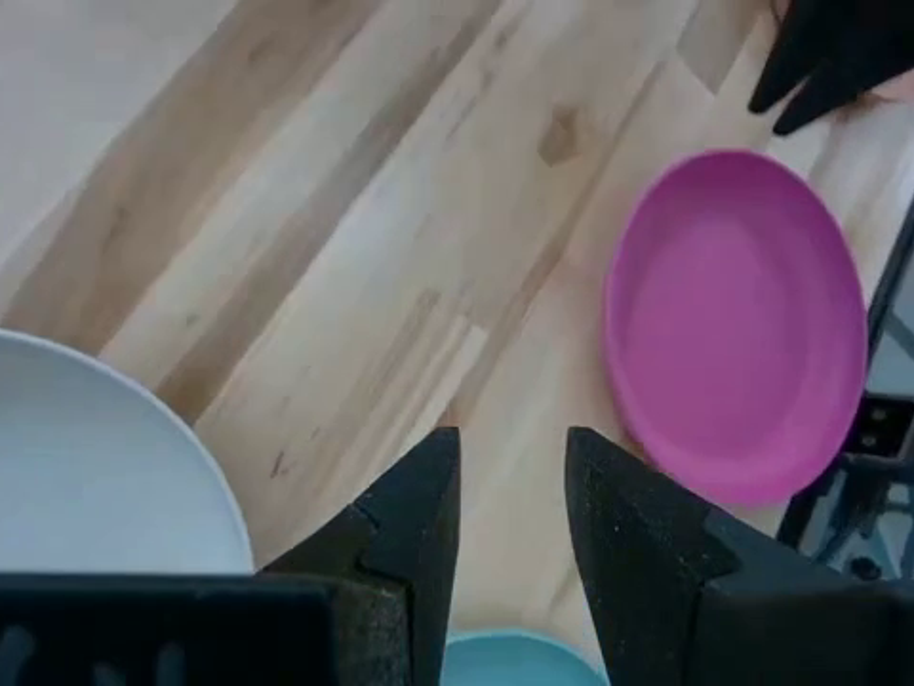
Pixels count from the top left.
- fingertips → the pink plate at (x=734, y=296) (meters): 0.303
- finger-to-blue plate at (x=509, y=656) gap (meters): 0.220
- fingertips to the round white shallow plate at (x=31, y=469) (meters): left 0.169; down 0.063; forward 0.098
